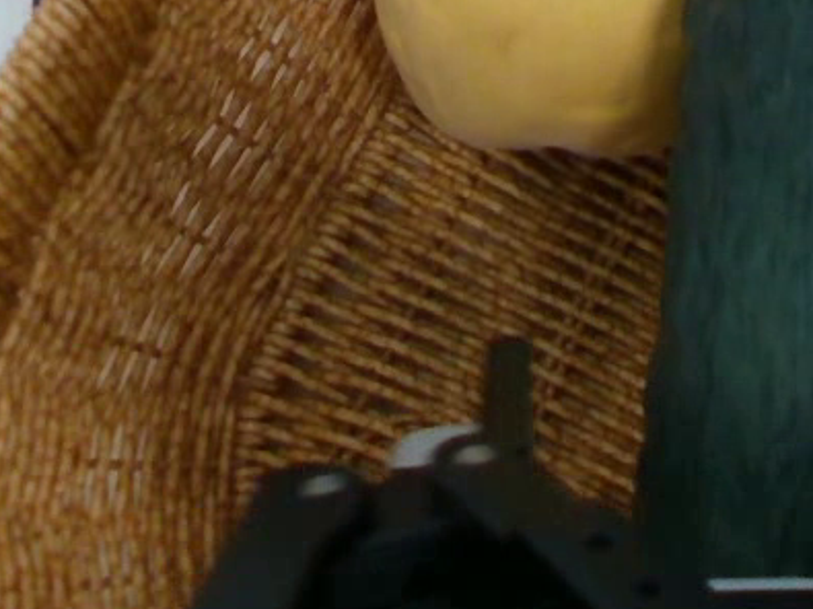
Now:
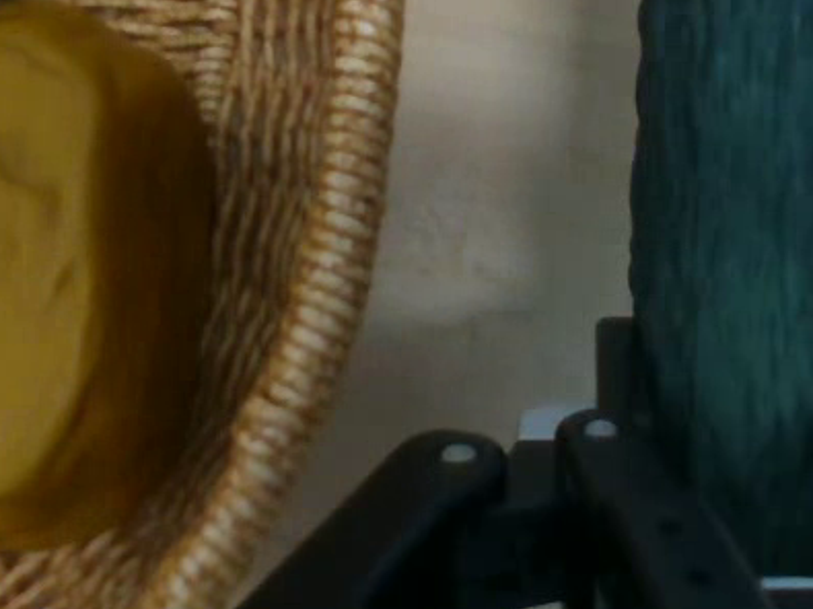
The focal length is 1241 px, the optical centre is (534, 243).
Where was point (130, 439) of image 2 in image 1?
out of view
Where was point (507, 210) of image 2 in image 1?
out of view
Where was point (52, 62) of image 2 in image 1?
out of view
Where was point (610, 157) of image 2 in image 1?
out of view
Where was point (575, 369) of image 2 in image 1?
out of view
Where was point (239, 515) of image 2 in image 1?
out of view
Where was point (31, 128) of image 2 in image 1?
out of view
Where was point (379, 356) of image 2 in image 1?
out of view
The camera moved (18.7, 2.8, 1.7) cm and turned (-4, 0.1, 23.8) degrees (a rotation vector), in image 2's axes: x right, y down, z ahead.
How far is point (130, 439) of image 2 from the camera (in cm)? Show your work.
Match in image 1: out of view, so can't triangulate
Depth ≈ 20.2 cm
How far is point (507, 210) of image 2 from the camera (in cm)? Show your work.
Match in image 1: out of view, so can't triangulate
Depth ≈ 25.1 cm
